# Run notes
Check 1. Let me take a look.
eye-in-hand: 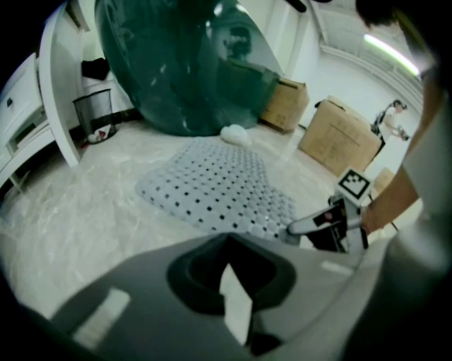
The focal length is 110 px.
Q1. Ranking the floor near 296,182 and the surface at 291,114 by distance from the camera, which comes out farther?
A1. The surface at 291,114

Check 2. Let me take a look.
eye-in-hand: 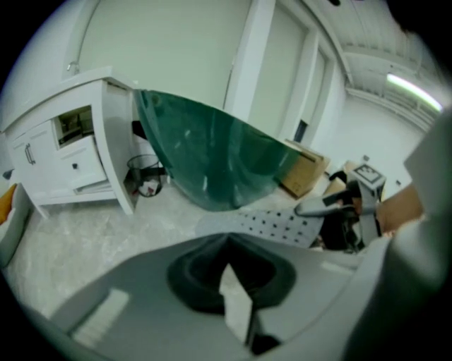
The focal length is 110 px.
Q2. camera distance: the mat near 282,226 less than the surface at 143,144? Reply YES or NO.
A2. YES

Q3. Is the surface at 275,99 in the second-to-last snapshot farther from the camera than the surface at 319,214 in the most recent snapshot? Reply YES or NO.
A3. YES

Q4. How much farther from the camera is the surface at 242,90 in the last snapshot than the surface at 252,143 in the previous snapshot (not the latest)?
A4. 21.4 cm

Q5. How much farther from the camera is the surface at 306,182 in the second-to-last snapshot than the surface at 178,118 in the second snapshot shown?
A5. 18.1 cm

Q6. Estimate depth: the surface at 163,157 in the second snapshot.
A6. 40.0 cm

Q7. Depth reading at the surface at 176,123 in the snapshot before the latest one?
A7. 40.6 cm

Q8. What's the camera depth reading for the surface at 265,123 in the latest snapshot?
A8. 127.2 cm

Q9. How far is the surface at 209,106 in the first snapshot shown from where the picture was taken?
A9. 39.1 cm

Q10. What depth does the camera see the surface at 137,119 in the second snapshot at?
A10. 60.5 cm

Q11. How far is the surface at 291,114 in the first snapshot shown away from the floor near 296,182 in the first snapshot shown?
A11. 78.3 cm

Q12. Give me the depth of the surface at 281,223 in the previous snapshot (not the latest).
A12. 21.6 cm

